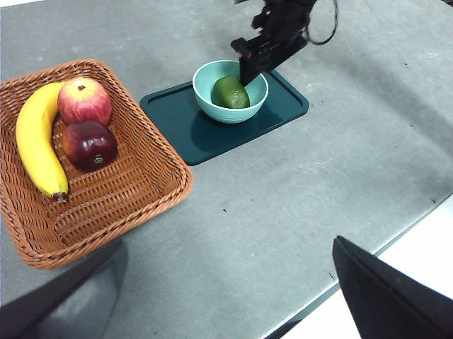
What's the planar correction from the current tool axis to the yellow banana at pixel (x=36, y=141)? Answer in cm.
Left 24.5 cm; down 3.7 cm.
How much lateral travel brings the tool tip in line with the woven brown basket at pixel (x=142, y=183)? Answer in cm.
Left 12.2 cm.
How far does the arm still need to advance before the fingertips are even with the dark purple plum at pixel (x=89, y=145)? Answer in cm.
~27.9 cm.
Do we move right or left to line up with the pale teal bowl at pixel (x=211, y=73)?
Left.
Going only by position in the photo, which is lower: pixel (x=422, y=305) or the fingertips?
Pixel (x=422, y=305).
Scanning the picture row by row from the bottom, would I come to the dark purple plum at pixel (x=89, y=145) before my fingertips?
No.
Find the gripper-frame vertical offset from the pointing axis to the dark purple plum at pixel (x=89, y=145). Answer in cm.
Down 4.1 cm.
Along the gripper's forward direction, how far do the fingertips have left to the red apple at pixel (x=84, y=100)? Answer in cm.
~32.2 cm.
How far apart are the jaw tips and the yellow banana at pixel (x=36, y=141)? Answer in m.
~0.379 m.
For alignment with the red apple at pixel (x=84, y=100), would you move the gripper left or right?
Left.
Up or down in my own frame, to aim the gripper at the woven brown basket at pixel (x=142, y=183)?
Down.
